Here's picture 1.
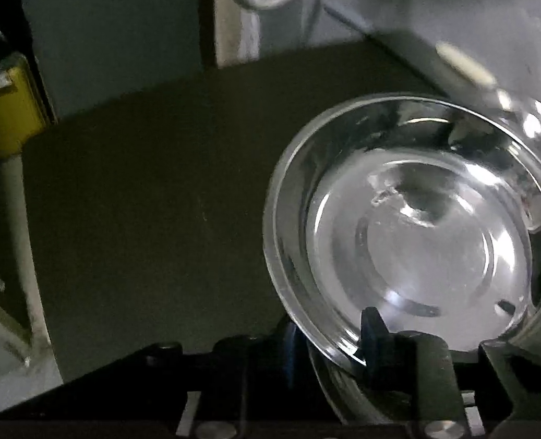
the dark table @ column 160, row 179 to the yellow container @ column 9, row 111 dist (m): 1.314
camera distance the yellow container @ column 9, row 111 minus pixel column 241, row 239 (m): 0.916
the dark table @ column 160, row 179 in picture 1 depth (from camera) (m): 0.284
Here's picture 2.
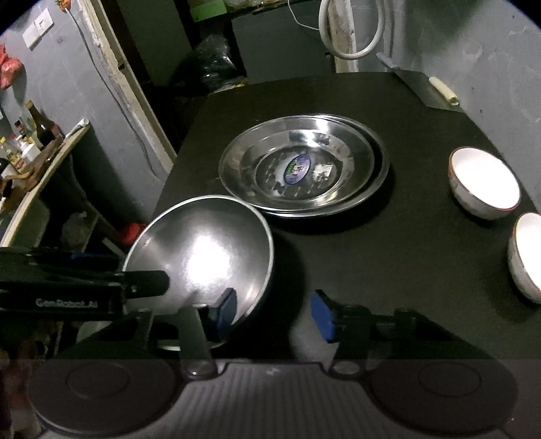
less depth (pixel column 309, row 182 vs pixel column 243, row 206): pixel column 243, row 206
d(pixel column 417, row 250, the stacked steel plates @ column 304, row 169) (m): 0.140
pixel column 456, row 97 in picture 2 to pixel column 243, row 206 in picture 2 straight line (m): 0.407
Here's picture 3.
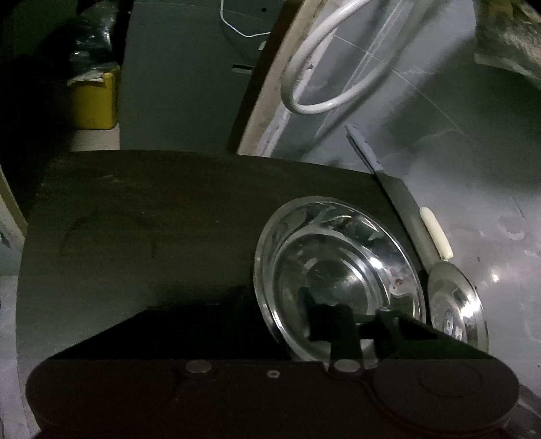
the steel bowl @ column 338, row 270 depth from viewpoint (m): 0.210
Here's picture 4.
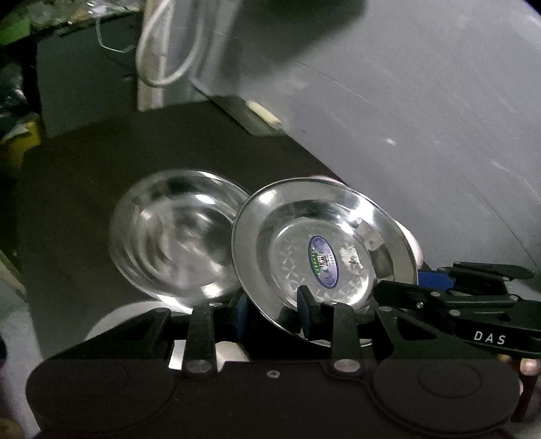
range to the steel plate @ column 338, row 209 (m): 0.245
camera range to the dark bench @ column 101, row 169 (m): 0.297
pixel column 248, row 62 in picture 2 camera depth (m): 0.916
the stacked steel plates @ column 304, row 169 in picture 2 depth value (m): 0.258
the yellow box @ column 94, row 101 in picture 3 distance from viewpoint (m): 0.905
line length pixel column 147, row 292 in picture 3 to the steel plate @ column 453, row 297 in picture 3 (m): 0.358
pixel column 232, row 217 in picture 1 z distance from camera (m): 0.266
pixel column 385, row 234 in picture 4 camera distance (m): 0.233
